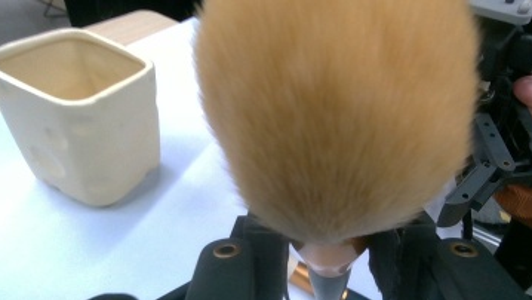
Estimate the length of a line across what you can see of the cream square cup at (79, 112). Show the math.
Real size ≈ 11.2 cm
Opposite edges: (17, 144), (155, 73)
Apparent size = √((155 - 17)² + (144 - 73)²) = 155 px
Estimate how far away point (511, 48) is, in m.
0.197
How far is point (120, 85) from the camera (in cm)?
21.7
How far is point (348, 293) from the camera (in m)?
0.258
